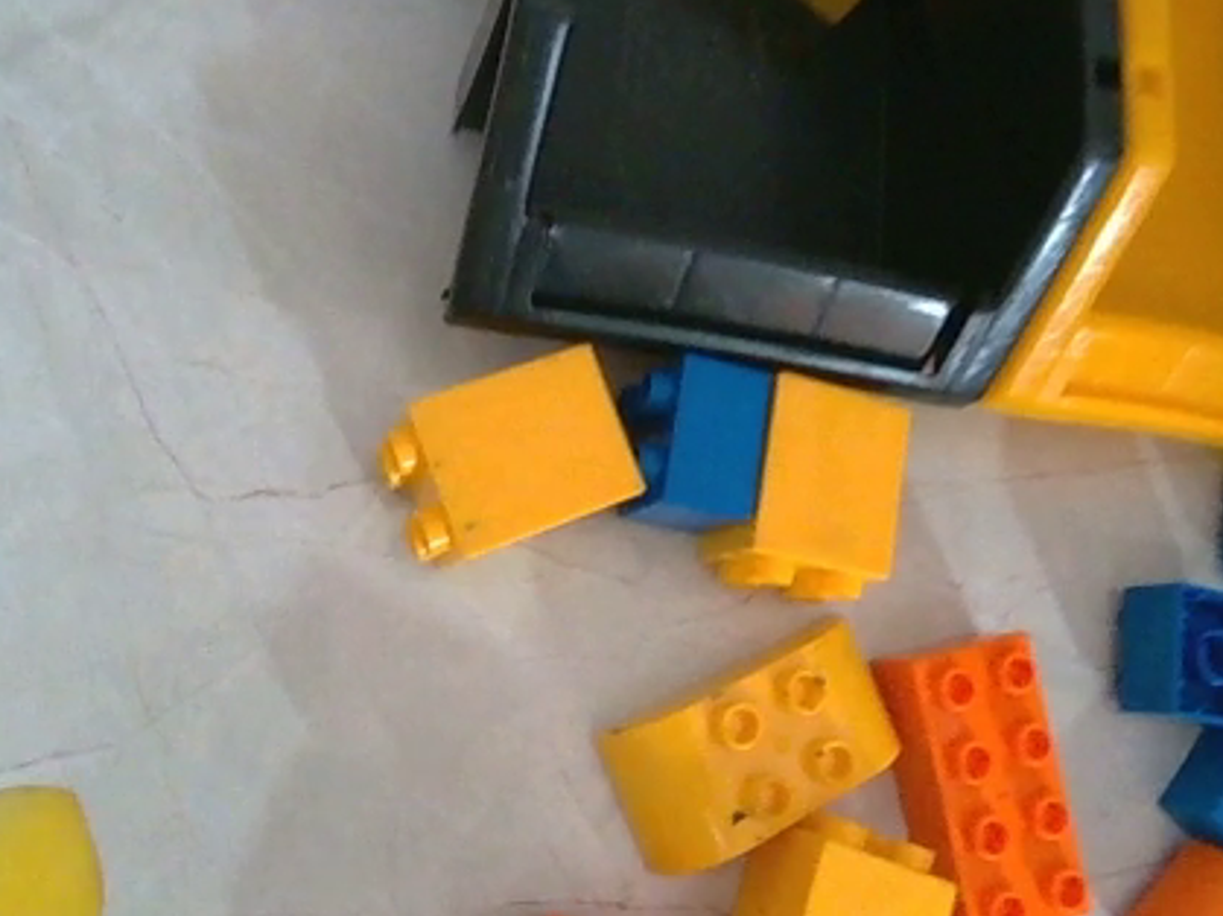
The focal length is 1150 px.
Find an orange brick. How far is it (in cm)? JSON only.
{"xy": [976, 771], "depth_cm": 24.9}
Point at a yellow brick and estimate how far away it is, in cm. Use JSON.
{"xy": [728, 765], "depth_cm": 23.3}
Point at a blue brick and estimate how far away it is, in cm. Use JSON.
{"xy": [1195, 649], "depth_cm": 27.5}
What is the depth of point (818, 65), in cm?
29.4
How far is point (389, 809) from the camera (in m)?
0.228
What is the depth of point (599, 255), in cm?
22.3
